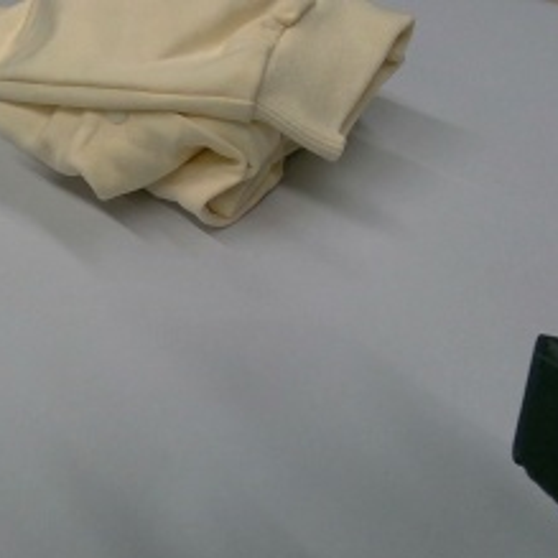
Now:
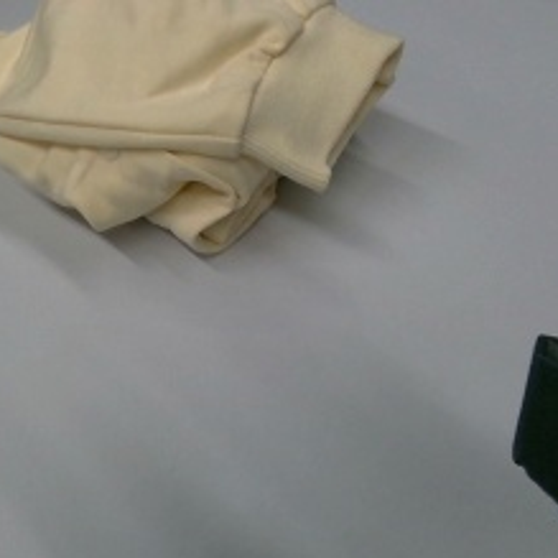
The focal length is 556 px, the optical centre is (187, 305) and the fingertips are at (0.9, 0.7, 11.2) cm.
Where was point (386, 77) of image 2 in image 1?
[396, 55]
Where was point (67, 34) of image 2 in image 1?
[74, 1]
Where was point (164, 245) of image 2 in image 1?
[169, 219]
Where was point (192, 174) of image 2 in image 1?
[203, 138]
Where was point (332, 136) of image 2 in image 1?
[345, 106]
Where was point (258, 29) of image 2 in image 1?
[270, 0]
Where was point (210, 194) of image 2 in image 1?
[219, 163]
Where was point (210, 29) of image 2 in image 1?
out of view
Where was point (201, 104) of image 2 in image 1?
[214, 66]
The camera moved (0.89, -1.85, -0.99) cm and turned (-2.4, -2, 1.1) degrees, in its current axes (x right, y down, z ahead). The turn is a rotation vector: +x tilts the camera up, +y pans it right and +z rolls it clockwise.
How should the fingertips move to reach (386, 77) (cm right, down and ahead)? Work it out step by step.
Same point in image 1: (396, 55)
Lens distortion: small
Without the rotation = (396, 55) rotated by (2.4, 2, -1.1) degrees = (418, 18)
Disparity in y = 18 - 77 = -59 px
Pixels from centre = 18 - 305 = -287 px
Depth = (focal length · move down - pixels from centre · move ahead) / disparity = (556 · (-1.85) - (-287) · (-0.99)) / (-59) = (-1028.6 - 284.13) / (-59) = -1312.73 / (-59) = 22.2 cm
Right of the camera = (x - centre x) · depth / focal length = (386 - 187) · 22.2 / 556 = 7.9 cm
Down from the camera = (y - centre y) · depth / focal length = (77 - 305) · 22.2 / 556 = -9.1 cm
From the fingertips = (right, down, depth) - fingertips = (7.9, -9.1, 22.2) - (0.9, 0.7, 11.2) = (7.0, -9.8, 11.0) cm
Is that point where the fingertips would close? no
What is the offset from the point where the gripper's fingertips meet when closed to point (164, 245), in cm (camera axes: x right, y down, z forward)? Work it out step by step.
Same point in image 1: (169, 219)
Lens distortion: small
Without the rotation = (169, 219) rotated by (2.4, 2, -1.1) degrees = (186, 195)
Disparity in y = 195 - 245 = -50 px
Pixels from centre = 195 - 305 = -110 px
Depth = (focal length · move down - pixels from centre · move ahead) / disparity = (556 · (-1.85) - (-110) · (-0.99)) / (-50) = (-1028.6 - 108.9) / (-50) = -1137.5 / (-50) = 22.8 cm
Right of the camera = (x - centre x) · depth / focal length = (164 - 187) · 22.8 / 556 = -0.9 cm
Down from the camera = (y - centre y) · depth / focal length = (245 - 305) · 22.8 / 556 = -2.5 cm
From the fingertips = (right, down, depth) - fingertips = (-0.9, -2.5, 22.8) - (0.9, 0.7, 11.2) = (-1.8, -3.2, 11.6) cm
Is that point where the fingertips would close? no
